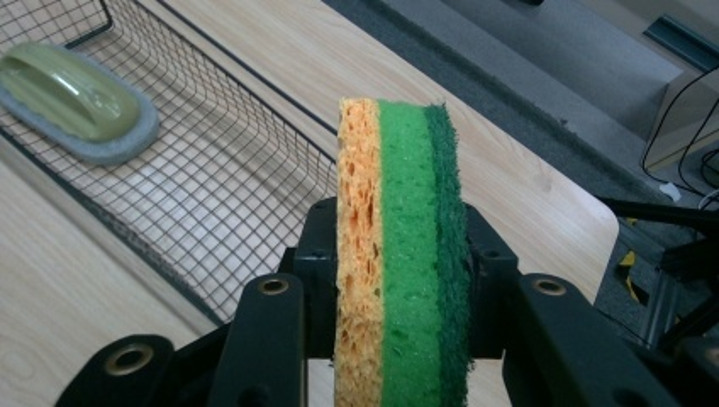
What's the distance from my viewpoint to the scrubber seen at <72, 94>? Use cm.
~29.9 cm
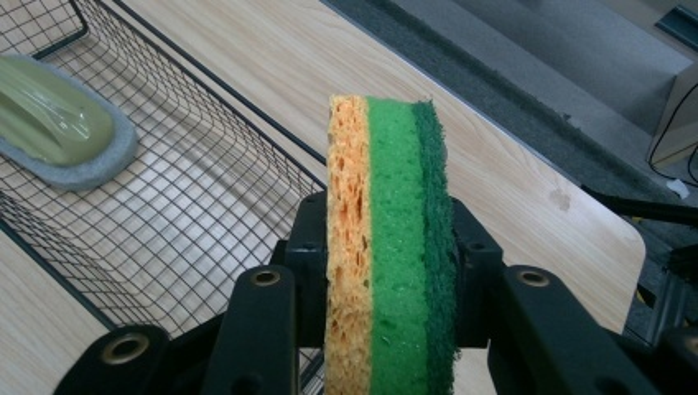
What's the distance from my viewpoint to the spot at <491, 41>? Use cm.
~136.8 cm
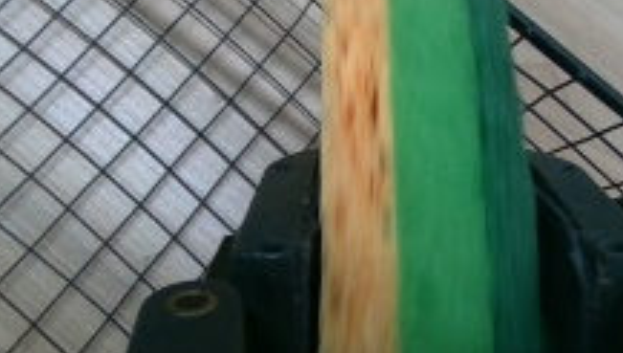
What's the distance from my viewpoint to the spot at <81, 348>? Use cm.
~16.4 cm
